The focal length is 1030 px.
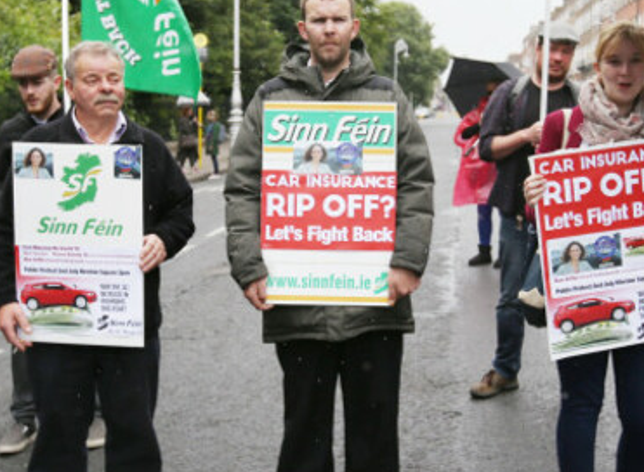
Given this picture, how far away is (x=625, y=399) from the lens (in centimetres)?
370

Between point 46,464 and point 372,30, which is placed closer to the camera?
point 46,464

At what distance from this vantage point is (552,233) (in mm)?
3654

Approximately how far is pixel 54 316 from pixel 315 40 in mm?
1365

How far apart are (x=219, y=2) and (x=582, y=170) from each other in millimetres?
36503

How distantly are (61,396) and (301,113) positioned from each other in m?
1.34

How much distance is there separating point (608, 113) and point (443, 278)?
21.7ft

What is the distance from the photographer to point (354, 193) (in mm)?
3718

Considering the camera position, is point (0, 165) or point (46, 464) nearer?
point (46, 464)

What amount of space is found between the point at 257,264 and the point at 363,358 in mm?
529

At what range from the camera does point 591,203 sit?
144 inches

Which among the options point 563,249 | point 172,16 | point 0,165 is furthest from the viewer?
point 172,16

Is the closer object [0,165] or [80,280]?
[80,280]

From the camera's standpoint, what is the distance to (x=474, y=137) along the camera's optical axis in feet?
31.8

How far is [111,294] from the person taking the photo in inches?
148

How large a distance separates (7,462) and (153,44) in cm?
247

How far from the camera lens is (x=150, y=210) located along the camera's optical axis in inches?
152

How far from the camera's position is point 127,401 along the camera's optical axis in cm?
384

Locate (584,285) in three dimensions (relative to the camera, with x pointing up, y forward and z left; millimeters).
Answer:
(-177, 3660, -936)

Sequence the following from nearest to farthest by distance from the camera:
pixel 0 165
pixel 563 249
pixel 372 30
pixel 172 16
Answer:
pixel 563 249 → pixel 0 165 → pixel 172 16 → pixel 372 30

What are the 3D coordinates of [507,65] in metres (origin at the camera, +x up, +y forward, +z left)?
(2.02, 12.10, -2.20)

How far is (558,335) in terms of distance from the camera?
363 centimetres

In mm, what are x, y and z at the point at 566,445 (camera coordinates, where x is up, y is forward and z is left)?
(-760, 3741, -890)
